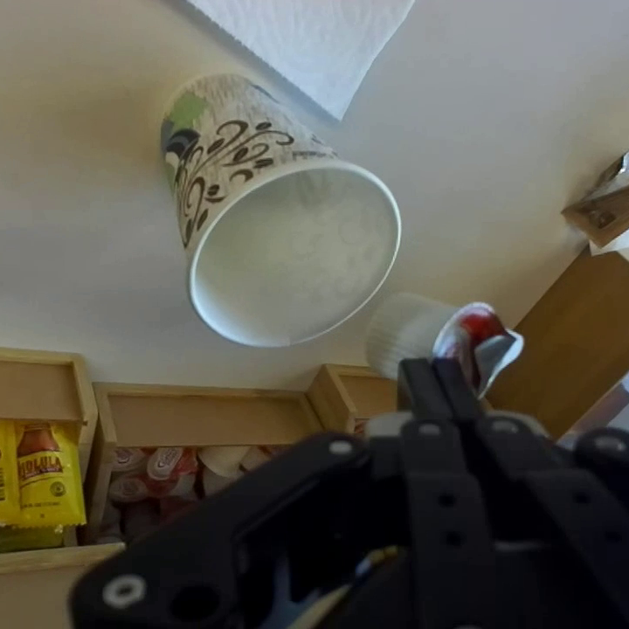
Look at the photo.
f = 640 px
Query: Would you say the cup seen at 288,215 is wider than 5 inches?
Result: No
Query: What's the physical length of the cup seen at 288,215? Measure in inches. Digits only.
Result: 4.7
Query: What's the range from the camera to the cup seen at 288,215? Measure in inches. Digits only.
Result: 12.6
